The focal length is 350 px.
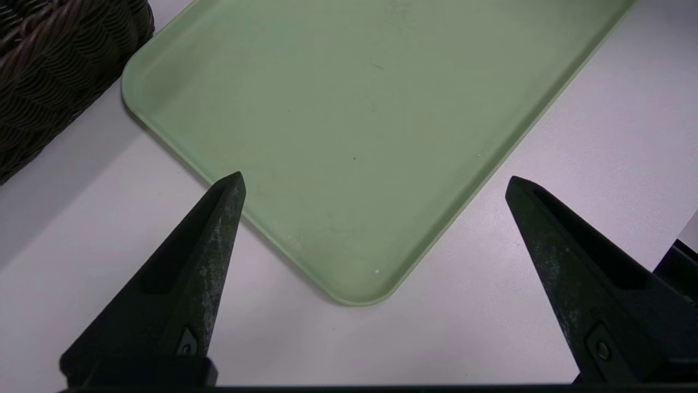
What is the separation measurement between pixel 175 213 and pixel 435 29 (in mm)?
257

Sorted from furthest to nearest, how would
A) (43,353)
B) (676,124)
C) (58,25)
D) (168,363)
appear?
(676,124) > (43,353) > (58,25) > (168,363)

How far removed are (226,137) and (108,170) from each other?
0.095 metres

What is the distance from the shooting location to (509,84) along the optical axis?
0.287m

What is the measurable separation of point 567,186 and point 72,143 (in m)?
0.392

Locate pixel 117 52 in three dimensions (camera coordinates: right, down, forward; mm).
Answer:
(-170, -108, 256)

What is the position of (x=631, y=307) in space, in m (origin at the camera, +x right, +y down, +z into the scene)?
(0.058, 0.022, 0.071)

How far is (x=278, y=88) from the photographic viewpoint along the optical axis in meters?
0.283

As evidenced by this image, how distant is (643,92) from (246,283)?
1.166 feet

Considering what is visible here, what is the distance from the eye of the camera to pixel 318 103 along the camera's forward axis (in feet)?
0.922

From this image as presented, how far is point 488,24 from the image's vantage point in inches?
11.63

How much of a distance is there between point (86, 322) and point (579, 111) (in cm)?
41.3

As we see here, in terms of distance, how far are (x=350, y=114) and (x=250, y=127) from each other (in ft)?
0.262

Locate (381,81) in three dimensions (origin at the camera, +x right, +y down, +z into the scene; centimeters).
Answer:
(2.7, -9.5, 28.5)

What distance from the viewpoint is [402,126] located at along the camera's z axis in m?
0.279

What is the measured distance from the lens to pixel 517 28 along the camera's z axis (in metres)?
0.295

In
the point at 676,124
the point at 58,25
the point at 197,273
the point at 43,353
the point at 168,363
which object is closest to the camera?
the point at 168,363

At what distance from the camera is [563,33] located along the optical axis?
11.63 inches

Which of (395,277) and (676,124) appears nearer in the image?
(395,277)

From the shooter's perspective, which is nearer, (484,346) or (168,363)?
(168,363)

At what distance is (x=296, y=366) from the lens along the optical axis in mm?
249

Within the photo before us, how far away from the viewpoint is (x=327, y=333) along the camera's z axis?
0.254m
